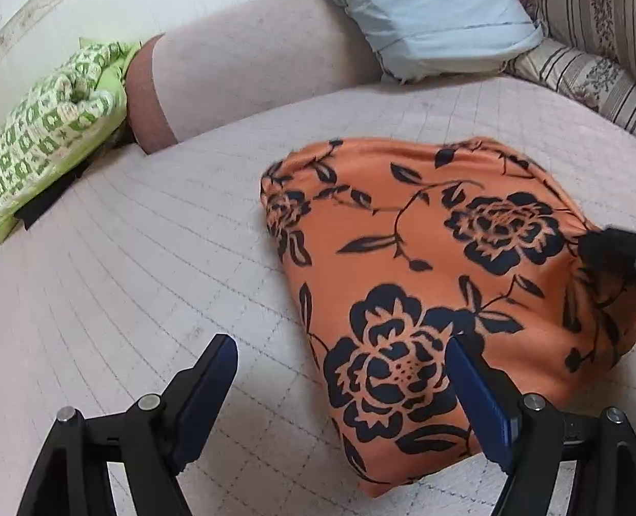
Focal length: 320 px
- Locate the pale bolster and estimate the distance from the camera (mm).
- (248, 61), 494 mm
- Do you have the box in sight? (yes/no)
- No.
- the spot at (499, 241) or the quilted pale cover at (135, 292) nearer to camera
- The spot at (499, 241).
